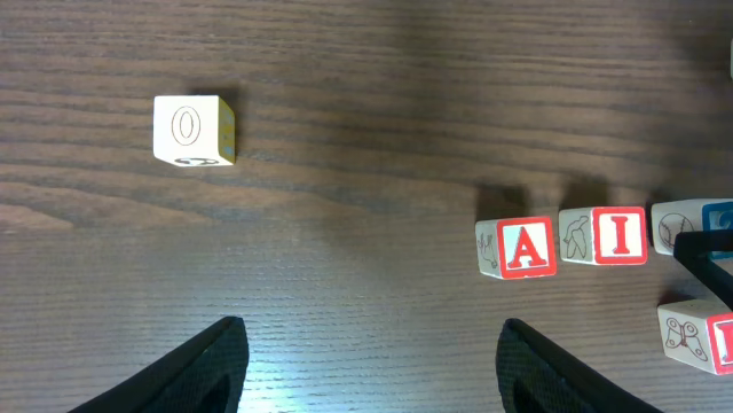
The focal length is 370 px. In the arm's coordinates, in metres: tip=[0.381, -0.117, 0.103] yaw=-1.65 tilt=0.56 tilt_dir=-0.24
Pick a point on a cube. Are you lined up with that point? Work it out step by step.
Cube: at (604, 230)
Spot straight below the gripper: (347, 287)
Error right in the picture ≈ 0.130 m
Error up in the picture ≈ 0.032 m
Picture right, in the arm's axes = (cos(yaw), sin(yaw)) = (cos(-1.65), sin(-1.65)) = (-0.079, -0.997)
Picture up, in the arm's axes = (-sin(yaw), cos(yaw)) = (0.997, -0.079)
Move = error right × picture right + error up × picture up = 0.130 × (-0.079, -0.997) + 0.032 × (0.997, -0.079) = (0.022, -0.132) m
New position = tip + move = (0.381, -0.117) + (0.022, -0.132) = (0.403, -0.249) m
Length of the move = √(0.022² + (-0.132)²) = 0.134 m
Lined up (within 0.02 m)? 0.134 ≥ 0.02, so no
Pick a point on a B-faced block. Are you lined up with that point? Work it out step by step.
B-faced block: at (685, 216)
Spot straight below the gripper: (347, 287)
Error right in the picture ≈ 0.180 m
Error up in the picture ≈ 0.040 m
Picture right, in the arm's axes = (cos(yaw), sin(yaw)) = (cos(-1.65), sin(-1.65)) = (-0.079, -0.997)
Picture up, in the arm's axes = (-sin(yaw), cos(yaw)) = (0.997, -0.079)
Move = error right × picture right + error up × picture up = 0.180 × (-0.079, -0.997) + 0.040 × (0.997, -0.079) = (0.026, -0.183) m
New position = tip + move = (0.381, -0.117) + (0.026, -0.183) = (0.407, -0.300) m
Length of the move = √(0.026² + (-0.183)²) = 0.185 m
Lined up (within 0.02 m)? 0.185 ≥ 0.02, so no
